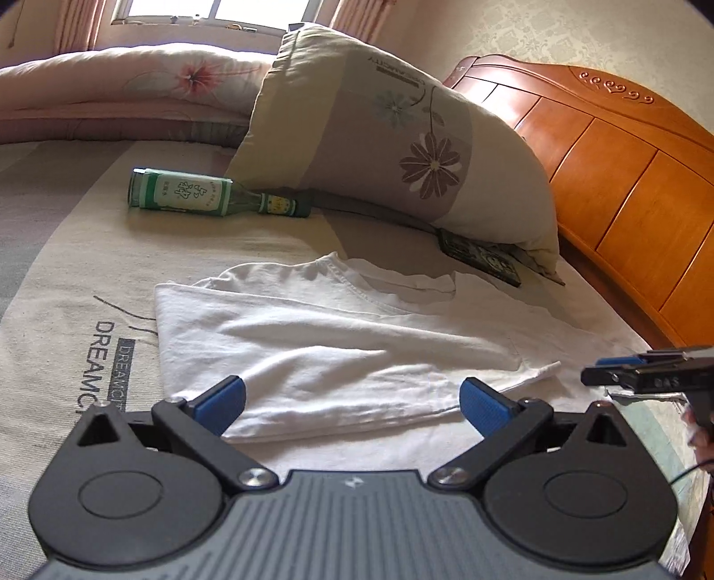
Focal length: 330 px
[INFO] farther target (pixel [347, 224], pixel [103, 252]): pixel [347, 224]
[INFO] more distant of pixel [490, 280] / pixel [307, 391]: pixel [490, 280]
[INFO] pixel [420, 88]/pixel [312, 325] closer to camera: pixel [312, 325]
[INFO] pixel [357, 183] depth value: 0.468 m
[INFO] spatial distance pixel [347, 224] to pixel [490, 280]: 0.240 m
